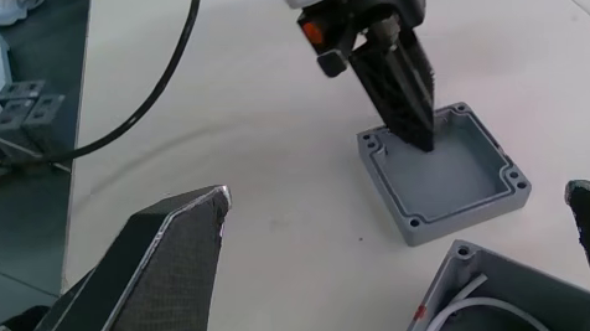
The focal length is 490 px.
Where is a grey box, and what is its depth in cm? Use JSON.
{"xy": [438, 192], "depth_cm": 27.1}
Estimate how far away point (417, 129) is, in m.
0.276
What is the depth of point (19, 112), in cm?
115.7
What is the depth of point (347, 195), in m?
0.285
